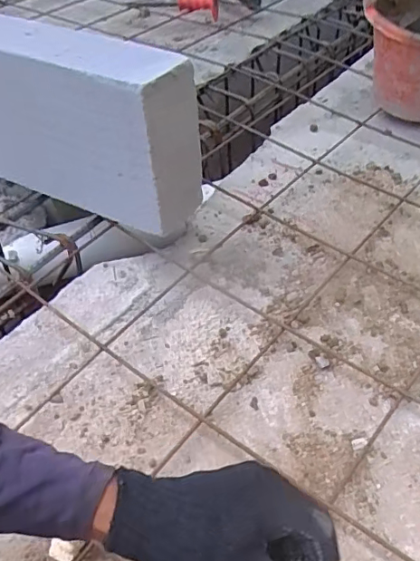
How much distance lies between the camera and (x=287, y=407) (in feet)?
1.834

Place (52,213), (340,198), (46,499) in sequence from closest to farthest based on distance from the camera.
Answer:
(46,499), (340,198), (52,213)

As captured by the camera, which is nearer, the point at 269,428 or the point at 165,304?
the point at 269,428

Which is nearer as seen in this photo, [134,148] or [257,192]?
[134,148]

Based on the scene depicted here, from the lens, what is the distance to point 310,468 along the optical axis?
50.2cm

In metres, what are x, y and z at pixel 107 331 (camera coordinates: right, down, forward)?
(-0.134, 0.067, 0.677)

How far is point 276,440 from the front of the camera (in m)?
0.530

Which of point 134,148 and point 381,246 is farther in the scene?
point 381,246

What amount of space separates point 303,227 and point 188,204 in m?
0.175

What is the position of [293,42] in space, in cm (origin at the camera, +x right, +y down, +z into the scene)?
(21.3, -59.6, 133.6)

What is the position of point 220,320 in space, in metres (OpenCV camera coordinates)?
(0.014, 0.052, 0.659)

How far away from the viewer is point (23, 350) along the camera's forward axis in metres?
0.659

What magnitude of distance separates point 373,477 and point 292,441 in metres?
0.088

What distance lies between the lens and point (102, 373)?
0.621 meters

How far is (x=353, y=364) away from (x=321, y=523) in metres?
0.299

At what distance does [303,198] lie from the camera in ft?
2.751

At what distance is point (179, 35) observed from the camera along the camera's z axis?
4.713ft

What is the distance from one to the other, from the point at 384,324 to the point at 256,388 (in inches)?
7.26

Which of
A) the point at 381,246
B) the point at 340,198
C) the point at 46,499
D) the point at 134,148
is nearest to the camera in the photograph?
the point at 46,499

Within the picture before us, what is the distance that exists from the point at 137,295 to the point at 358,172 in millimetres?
440

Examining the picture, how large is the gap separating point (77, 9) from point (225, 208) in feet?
4.065

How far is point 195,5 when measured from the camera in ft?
4.904

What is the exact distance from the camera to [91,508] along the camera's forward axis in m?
0.289
